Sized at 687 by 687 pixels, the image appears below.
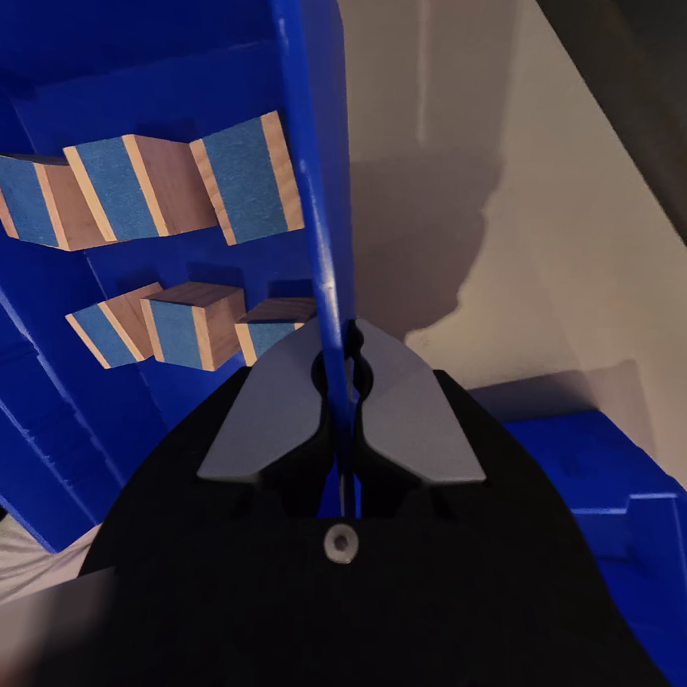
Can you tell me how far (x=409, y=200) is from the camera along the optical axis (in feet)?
0.735

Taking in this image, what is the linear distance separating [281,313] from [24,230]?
139mm

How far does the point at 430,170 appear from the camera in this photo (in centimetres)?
21.2

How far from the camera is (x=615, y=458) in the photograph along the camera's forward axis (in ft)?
0.633

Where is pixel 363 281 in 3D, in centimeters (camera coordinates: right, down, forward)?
(1.8, -5.6, 26.0)

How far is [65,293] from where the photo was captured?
0.573 ft

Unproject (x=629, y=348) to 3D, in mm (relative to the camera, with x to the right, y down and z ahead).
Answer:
(216, 4, 217)

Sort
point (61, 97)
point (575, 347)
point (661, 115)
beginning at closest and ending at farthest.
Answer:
point (61, 97), point (661, 115), point (575, 347)

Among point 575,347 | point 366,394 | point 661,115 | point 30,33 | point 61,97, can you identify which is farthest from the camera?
point 575,347

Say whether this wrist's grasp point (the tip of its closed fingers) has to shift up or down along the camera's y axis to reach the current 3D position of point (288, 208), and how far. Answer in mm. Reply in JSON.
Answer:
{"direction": "up", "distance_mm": 44}

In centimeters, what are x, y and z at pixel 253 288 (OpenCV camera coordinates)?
(-5.1, -3.2, 16.5)

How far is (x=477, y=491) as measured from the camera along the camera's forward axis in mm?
61

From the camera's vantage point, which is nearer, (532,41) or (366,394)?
(366,394)

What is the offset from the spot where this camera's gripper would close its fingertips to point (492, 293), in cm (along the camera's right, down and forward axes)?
(12.1, -3.0, 8.9)

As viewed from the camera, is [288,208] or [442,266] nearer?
[288,208]

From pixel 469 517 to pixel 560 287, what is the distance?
22.4 cm

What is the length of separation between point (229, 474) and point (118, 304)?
0.144 m

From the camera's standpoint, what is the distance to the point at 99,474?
7.97 inches

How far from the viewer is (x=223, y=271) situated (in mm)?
165

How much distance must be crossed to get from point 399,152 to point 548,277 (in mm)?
145

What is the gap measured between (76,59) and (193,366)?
142 mm

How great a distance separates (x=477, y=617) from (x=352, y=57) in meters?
0.285

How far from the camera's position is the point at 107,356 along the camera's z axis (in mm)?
170

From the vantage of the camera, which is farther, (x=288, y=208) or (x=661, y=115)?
(x=661, y=115)

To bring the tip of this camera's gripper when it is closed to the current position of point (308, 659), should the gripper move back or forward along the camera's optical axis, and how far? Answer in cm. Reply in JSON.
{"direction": "back", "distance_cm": 10.5}

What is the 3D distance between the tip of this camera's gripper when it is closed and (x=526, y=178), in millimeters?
171

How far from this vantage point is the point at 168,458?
6.5cm
